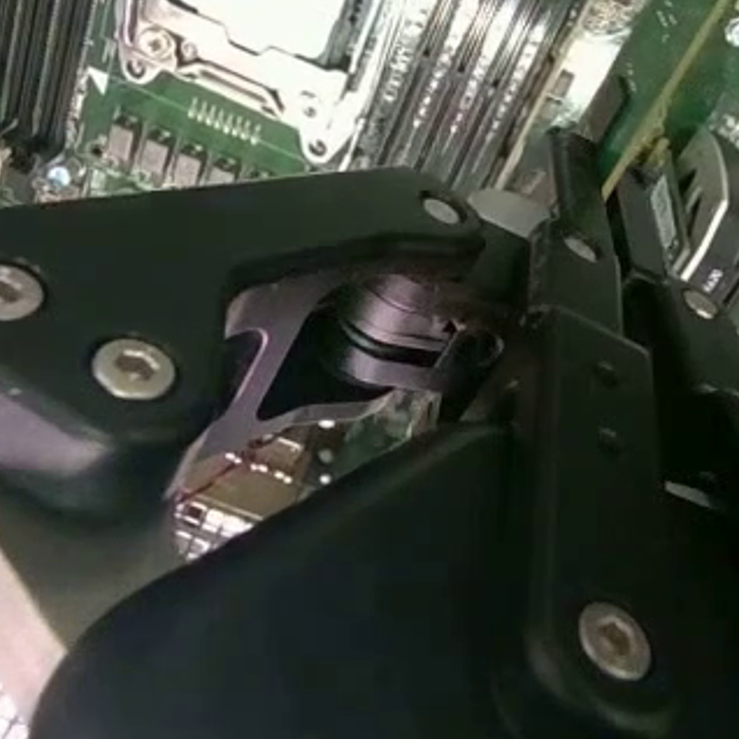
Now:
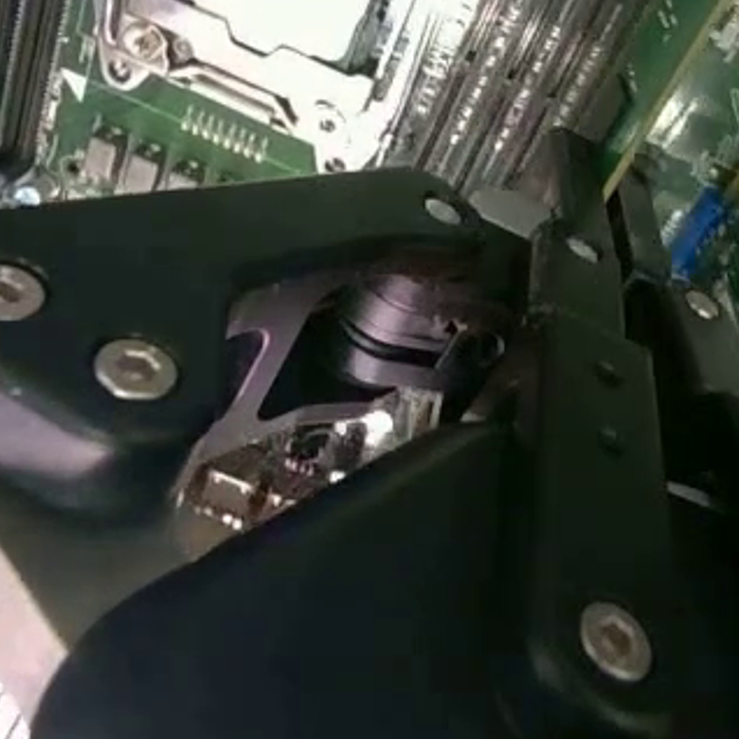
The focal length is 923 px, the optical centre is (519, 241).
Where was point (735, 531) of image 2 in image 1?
on the gripper
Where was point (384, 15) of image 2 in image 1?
[355, 19]
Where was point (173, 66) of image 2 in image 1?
[180, 64]
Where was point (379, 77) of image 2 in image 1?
[353, 72]
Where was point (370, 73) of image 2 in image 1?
[345, 68]
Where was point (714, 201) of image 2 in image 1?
[635, 173]
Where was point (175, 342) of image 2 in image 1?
on the gripper
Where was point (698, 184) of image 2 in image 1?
hidden
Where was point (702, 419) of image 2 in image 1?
on the gripper
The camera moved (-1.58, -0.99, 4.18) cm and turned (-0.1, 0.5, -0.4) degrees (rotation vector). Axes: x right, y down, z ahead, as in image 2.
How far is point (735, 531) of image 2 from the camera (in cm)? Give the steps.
Same point in image 1: it moves with the camera, so can't triangulate
Estimated depth ≈ 8.9 cm
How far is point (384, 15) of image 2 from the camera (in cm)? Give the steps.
Same point in image 1: (355, 19)
Lens distortion: small
With the camera's turn undone = (355, 19) rotated by (0.1, -0.5, 0.4) degrees = (348, 16)
Parallax in x = 348 - 384 = -36 px
Pixels from centre = 348 - 519 = -171 px
Depth = (focal length × move right - pixels from centre × move ahead) / parallax = (923 × (-1.58) - (-171) × 4.18) / (-36) = (-1458.34 - (-714.78)) / (-36) = -743.56 / (-36) = 20.7 cm
